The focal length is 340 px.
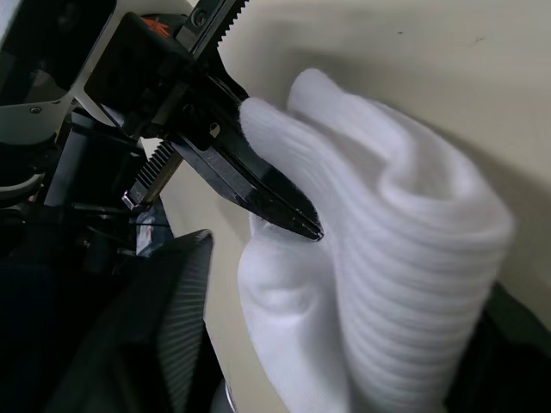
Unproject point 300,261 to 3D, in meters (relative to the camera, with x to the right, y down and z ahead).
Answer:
(0.008, 0.018, 0.106)

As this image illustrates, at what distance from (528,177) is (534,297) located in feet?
0.10

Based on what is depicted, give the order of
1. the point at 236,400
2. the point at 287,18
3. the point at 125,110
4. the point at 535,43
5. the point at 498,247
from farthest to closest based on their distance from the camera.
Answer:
the point at 287,18
the point at 236,400
the point at 125,110
the point at 535,43
the point at 498,247

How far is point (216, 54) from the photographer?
126 millimetres

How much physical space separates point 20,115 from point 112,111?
0.198ft

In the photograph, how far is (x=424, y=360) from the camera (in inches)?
2.86

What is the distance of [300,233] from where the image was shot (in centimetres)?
11.2

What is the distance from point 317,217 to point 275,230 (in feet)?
0.07

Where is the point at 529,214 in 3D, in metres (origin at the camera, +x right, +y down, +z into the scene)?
(0.064, 0.003, 0.083)

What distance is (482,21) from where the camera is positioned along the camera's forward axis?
0.352 feet

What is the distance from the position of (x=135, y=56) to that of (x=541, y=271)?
0.13m

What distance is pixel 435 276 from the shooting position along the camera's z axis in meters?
0.07

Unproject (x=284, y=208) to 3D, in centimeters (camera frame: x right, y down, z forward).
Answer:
(0.3, 0.1, 11.3)

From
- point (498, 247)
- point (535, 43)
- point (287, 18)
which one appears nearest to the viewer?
point (498, 247)

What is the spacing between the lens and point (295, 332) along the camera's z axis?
3.60 inches

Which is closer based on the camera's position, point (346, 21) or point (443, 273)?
point (443, 273)

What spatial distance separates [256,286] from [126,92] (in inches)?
3.12

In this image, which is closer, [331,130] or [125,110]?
[331,130]

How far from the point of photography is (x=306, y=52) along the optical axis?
0.18 m

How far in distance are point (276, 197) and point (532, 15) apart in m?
0.09

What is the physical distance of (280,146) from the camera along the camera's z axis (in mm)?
89

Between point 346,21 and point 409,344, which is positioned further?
point 346,21

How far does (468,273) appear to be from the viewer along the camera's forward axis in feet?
0.23
